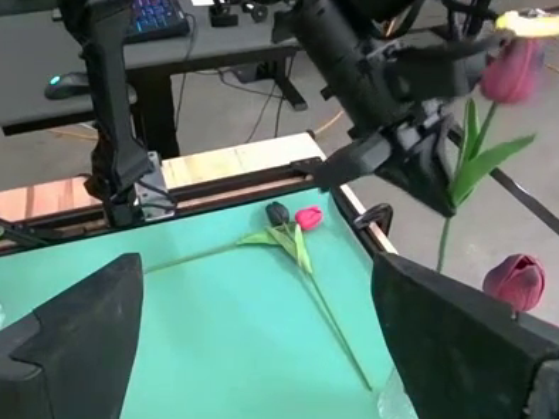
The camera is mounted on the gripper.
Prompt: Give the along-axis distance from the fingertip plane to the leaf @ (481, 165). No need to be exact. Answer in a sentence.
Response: The approach-axis offset between the TCP and the leaf @ (481, 165) is 24 cm.

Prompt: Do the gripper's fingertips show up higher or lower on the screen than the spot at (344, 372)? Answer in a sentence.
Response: In the picture, the gripper's fingertips appear higher than the spot at (344, 372).

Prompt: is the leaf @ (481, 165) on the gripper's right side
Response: yep

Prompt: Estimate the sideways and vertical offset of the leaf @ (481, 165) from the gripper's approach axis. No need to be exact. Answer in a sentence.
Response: To center the leaf @ (481, 165) on the tool axis, the gripper moves 19 cm right and 5 cm down.

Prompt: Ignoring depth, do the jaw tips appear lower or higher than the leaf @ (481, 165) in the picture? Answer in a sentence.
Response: In the picture, the jaw tips appear lower than the leaf @ (481, 165).

